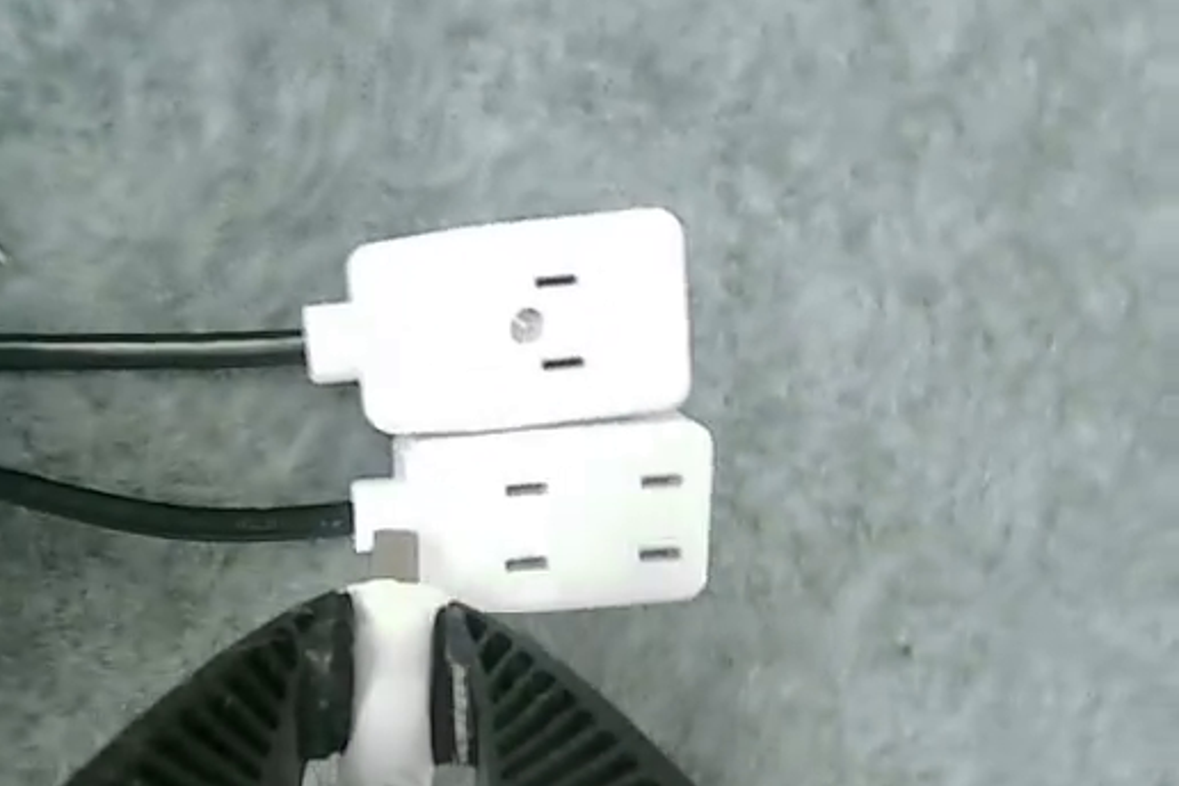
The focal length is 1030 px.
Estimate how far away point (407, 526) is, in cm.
16.0
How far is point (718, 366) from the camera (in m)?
0.182
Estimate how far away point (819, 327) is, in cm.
18.5
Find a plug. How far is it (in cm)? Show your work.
Location: (531, 323)
Edge pixels: (306, 346), (685, 307)
Size in pixels = √((685 - 306)² + (346 - 307)²) = 381 px
Actual size ≈ 5.7 cm
Depth = focal length · actual size / size in pixels = 1030 · 5.7 / 381 = 15.4 cm
